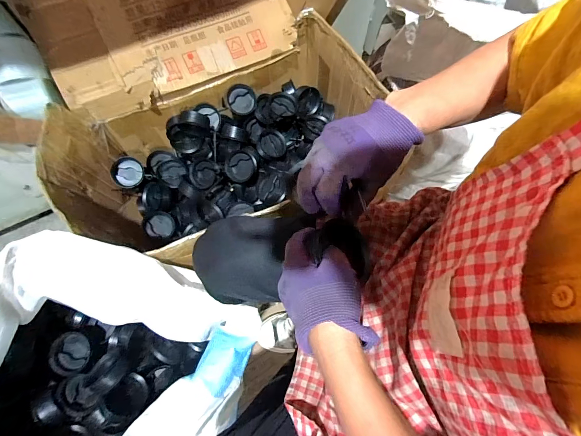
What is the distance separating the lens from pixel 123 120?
68.4 cm

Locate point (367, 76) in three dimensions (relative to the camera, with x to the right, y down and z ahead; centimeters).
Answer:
(15.8, -29.0, 60.2)

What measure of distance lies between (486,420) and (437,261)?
0.123m

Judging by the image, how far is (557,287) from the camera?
0.548 feet

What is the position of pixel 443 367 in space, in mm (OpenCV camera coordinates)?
(116, 113, 223)

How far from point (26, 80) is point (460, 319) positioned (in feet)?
2.702

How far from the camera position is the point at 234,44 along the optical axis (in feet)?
2.319

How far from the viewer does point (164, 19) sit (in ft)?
2.220

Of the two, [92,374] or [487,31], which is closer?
[487,31]

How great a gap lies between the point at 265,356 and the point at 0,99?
78.2cm

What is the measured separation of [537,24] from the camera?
26.8cm

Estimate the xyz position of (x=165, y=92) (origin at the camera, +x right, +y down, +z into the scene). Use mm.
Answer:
(-287, -286, 671)

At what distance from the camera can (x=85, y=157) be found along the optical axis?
24.78 inches

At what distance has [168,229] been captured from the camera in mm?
726

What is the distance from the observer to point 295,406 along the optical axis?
36.7 cm

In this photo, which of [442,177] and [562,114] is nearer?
[562,114]

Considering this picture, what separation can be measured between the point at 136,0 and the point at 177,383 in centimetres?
79.0

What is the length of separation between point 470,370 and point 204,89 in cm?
73.6

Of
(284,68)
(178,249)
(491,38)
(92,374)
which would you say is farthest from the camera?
(284,68)

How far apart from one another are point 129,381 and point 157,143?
0.568 m

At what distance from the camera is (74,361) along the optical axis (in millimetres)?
549

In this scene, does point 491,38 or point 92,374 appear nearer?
point 491,38

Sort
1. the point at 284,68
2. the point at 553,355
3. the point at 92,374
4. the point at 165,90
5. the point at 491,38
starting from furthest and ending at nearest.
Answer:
the point at 284,68, the point at 165,90, the point at 92,374, the point at 491,38, the point at 553,355
